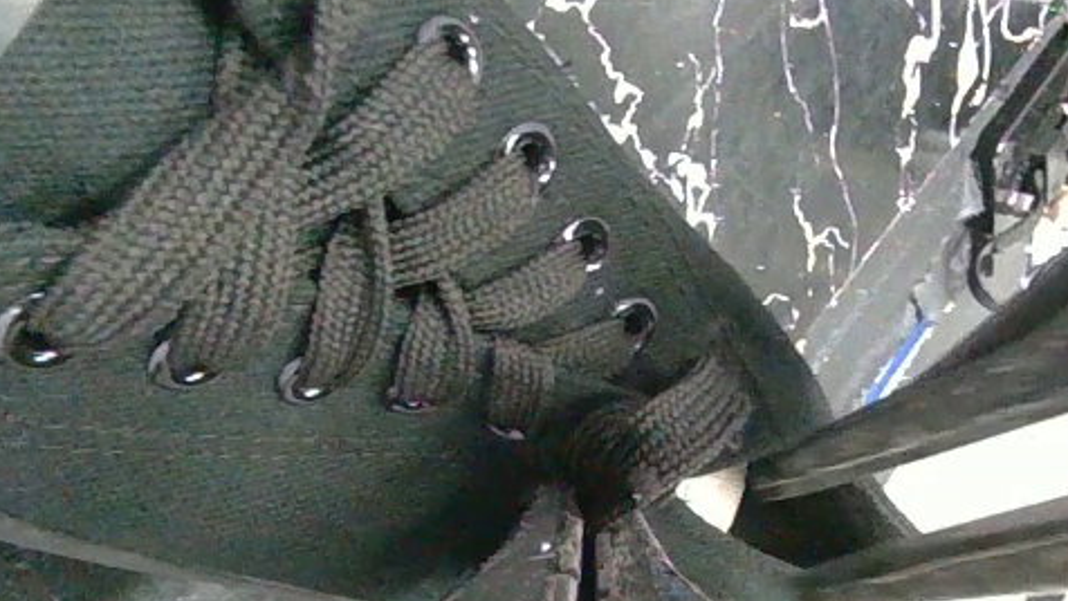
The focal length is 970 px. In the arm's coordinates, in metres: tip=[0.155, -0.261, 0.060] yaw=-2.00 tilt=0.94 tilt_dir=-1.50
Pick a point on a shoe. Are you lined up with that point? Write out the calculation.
Shoe: pixel (272, 288)
Spot straight below the gripper: (389, 406)
Gap right in the picture ≈ -0.046 m
Gap up in the picture ≈ 0.049 m
Picture right, in the arm's axes = (cos(yaw), sin(yaw)) = (cos(-2.00), sin(-2.00)) = (-0.416, -0.909)
Picture up, in the arm's axes = (-sin(yaw), cos(yaw)) = (0.909, -0.416)
Move = gap right × picture right + gap up × picture up = -0.046 × (-0.416, -0.909) + 0.049 × (0.909, -0.416) = (0.064, 0.021) m
Target = tip + move = (0.155, -0.261) + (0.064, 0.021) = (0.219, -0.240) m
Length of the move = √(0.064² + 0.021²) = 0.067 m
Lined up (within 0.02 m)? 0.067 ≥ 0.02, so no
